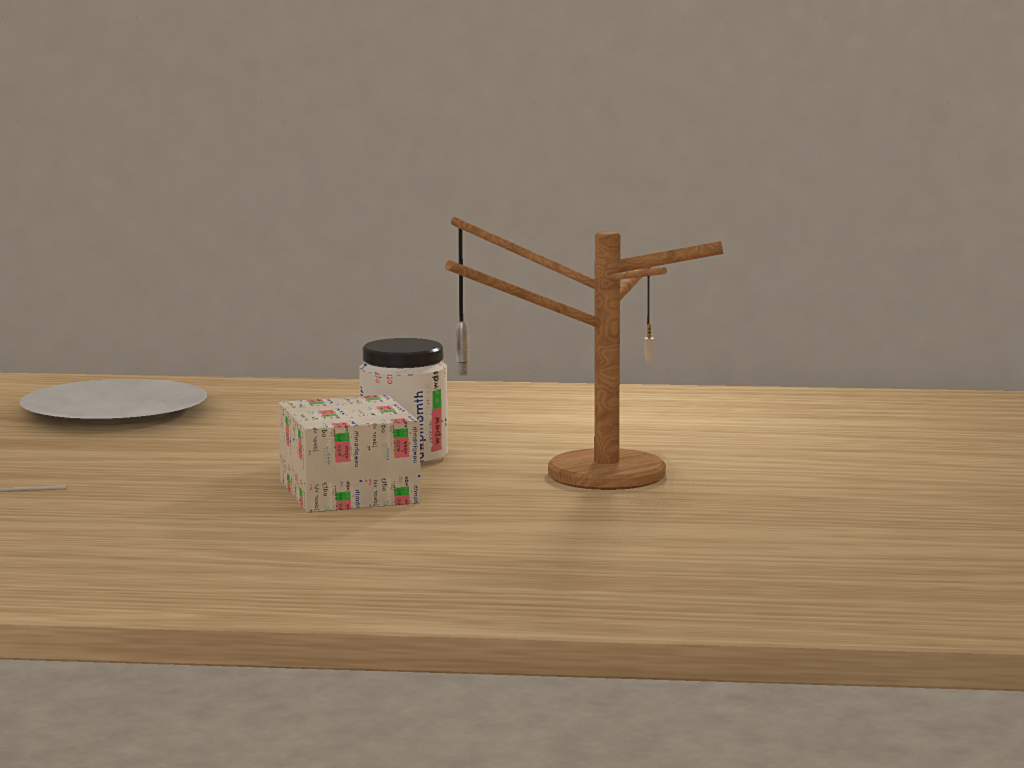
Along the viewing direction, how far away is the plug at pixel x=462, y=347, in cm? Format: JSON
Answer: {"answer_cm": 223}
Seen from the camera, which is farther off, the plate at pixel x=113, y=400 or the spot at pixel x=667, y=4? Format: JSON
Answer: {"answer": "spot at pixel x=667, y=4"}
Guess how far the jar at pixel x=411, y=386 is from the lens. Measure in cm. Format: JSON
Answer: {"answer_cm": 218}
What's the range from the camera to the box at pixel x=349, y=453, in cm? Format: JSON
Answer: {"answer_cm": 204}
Roughly how far is the spot at pixel x=667, y=4 from the plate at pixel x=113, y=400 in the actual scene, in cm? Format: JSON
Answer: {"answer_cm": 338}
does the spot at pixel x=341, y=742 sit closer to the lens than the spot at pixel x=443, y=430 does
Format: JSON
Answer: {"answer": false}
Taking depth into account, what's the distance between the plug at pixel x=462, y=347 and the jar at pixel x=411, y=386, in cm? Format: JSON
Answer: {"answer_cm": 8}
